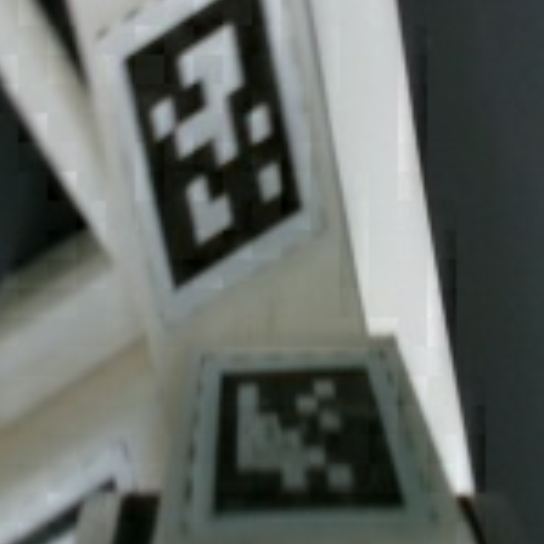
closer to camera: point <512, 308> or point <341, 9>?
a. point <512, 308> b. point <341, 9>
Answer: b.
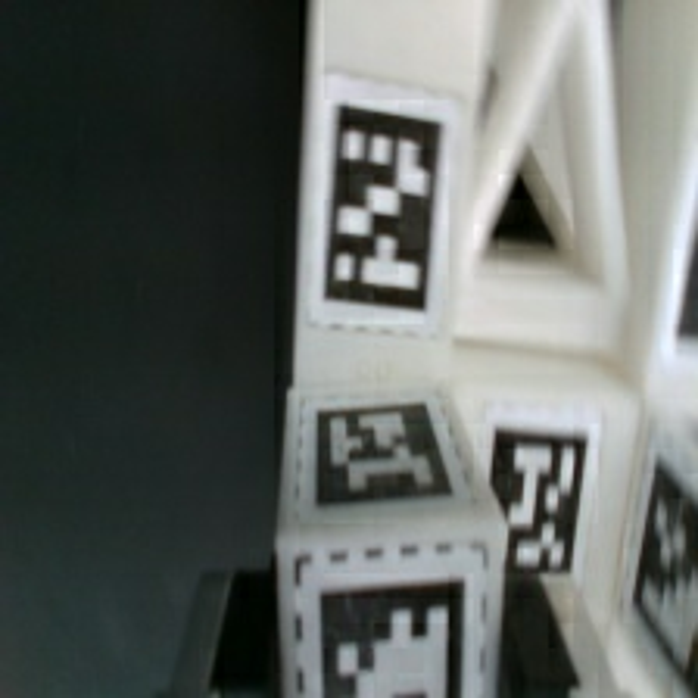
closer to camera: point <384, 179> or point <160, 54>?
a. point <160, 54> b. point <384, 179>
Answer: b.
